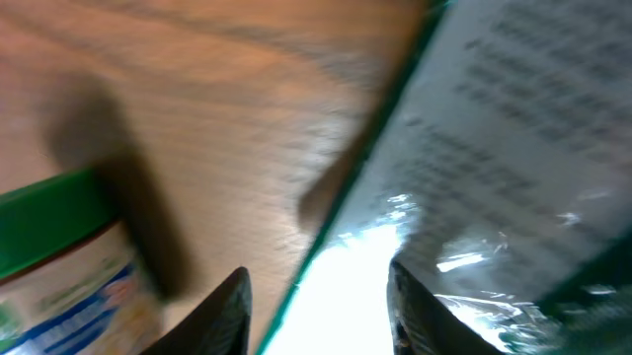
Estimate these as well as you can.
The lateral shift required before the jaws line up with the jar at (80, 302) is 0.082 m left.
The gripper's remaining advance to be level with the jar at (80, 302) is 0.011 m.
